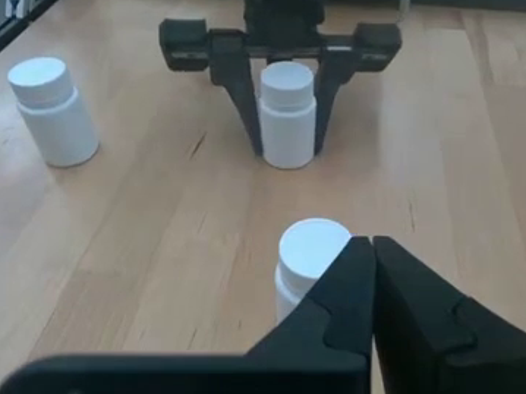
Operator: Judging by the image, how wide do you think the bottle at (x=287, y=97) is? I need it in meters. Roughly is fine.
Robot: I'd put it at 0.04 meters.
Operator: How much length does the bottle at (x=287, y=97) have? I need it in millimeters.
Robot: Approximately 76 millimeters.
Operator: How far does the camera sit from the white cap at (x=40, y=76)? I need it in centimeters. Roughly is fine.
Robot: Somewhere near 31 centimeters.
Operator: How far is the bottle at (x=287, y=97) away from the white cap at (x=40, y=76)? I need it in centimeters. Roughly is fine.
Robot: About 16 centimeters apart.
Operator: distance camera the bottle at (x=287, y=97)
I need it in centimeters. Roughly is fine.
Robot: It's 32 centimeters away.
